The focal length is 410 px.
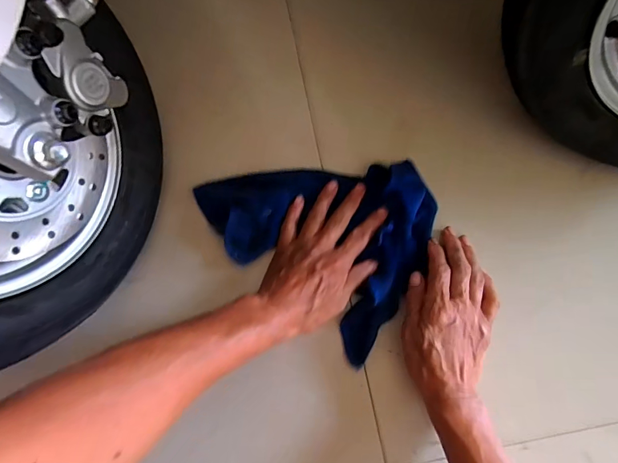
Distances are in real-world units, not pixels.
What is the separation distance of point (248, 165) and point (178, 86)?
13.9cm

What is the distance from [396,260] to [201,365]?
0.213m

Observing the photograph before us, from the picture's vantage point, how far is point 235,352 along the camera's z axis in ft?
1.048

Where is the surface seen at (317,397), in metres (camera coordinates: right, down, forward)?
(0.010, 0.169, 0.417)

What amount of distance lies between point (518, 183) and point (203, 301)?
38.5 cm

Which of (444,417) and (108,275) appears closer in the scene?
(444,417)

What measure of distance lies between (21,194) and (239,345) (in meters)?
0.190

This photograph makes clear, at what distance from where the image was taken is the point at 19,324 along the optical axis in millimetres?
332

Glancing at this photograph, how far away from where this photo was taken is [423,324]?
36.6 centimetres

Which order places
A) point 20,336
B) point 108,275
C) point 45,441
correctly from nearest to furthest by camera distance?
1. point 45,441
2. point 20,336
3. point 108,275

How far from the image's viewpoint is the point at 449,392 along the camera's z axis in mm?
351

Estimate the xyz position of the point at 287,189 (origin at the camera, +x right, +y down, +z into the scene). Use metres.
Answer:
(-0.022, -0.045, 0.438)

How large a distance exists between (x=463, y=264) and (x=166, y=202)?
1.060 feet

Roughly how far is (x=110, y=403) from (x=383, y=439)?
0.868ft

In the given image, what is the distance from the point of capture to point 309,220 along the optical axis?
42.6cm

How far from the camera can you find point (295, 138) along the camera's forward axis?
46.9 centimetres

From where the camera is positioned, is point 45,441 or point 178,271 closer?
point 45,441

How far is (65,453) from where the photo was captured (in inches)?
8.70

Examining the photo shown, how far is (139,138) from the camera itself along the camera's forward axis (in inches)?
16.34

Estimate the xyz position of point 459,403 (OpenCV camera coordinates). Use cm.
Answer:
(13.1, 15.0, 34.6)

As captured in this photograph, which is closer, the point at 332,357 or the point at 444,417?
the point at 444,417

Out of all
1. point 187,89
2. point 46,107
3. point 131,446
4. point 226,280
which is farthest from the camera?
point 187,89

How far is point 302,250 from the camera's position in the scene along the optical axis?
16.11 inches
